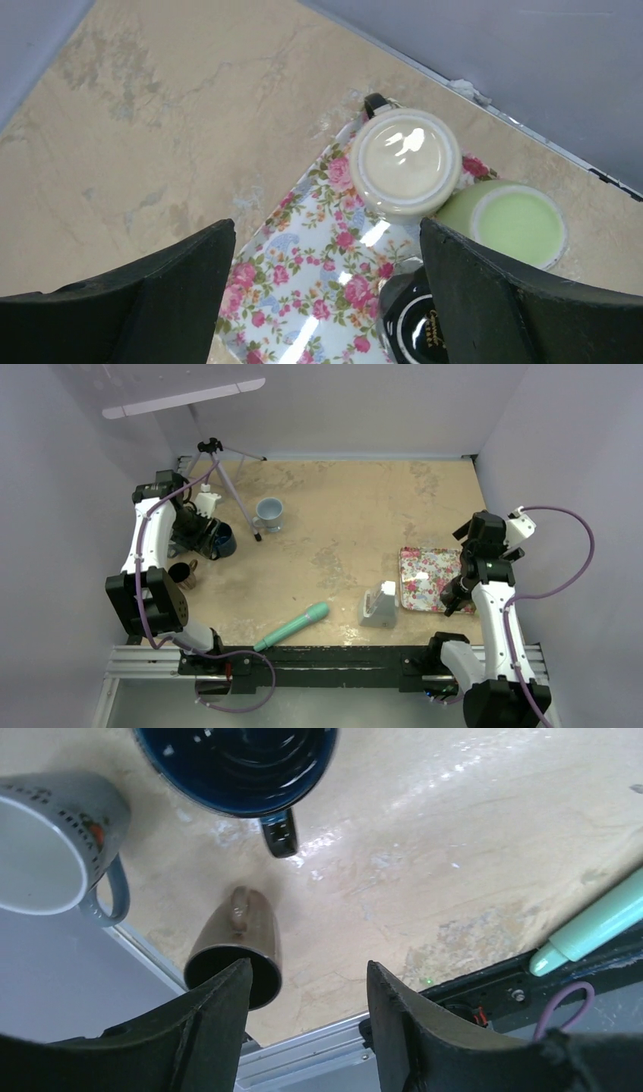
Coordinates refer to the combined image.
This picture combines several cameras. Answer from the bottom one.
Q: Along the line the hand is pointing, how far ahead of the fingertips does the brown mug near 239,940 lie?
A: 4.5 cm
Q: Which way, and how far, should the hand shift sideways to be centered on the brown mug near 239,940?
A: left: 4.8 cm
